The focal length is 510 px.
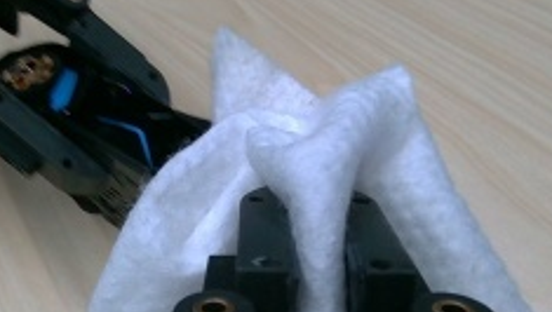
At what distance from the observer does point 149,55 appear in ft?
0.910

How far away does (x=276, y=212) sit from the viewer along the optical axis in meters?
0.087

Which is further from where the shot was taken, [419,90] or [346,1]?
[346,1]

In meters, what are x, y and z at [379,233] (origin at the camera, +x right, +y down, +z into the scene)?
(0.017, 0.013, 0.083)

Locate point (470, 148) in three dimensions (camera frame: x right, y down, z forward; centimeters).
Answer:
(7.8, -0.3, 21.0)

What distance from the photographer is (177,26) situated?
29.4 centimetres

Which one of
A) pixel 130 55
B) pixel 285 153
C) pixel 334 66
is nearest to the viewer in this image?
pixel 285 153

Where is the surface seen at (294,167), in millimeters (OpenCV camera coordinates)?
(3, 2, 87)

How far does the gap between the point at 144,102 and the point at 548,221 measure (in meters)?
0.145

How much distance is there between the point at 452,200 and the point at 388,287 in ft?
0.119

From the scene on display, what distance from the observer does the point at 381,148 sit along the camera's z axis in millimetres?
97

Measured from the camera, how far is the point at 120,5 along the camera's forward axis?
1.040 feet

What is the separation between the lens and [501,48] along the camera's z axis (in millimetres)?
253

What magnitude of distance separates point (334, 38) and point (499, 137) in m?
0.099

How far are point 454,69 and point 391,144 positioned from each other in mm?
163

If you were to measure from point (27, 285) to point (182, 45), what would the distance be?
0.495ft

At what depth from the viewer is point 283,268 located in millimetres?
70

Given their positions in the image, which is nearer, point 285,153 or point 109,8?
point 285,153

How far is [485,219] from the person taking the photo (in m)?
0.186

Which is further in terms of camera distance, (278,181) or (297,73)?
(297,73)

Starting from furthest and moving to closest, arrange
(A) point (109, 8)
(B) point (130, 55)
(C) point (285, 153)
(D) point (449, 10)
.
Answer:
1. (A) point (109, 8)
2. (D) point (449, 10)
3. (B) point (130, 55)
4. (C) point (285, 153)

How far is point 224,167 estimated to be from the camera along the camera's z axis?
9.8 centimetres
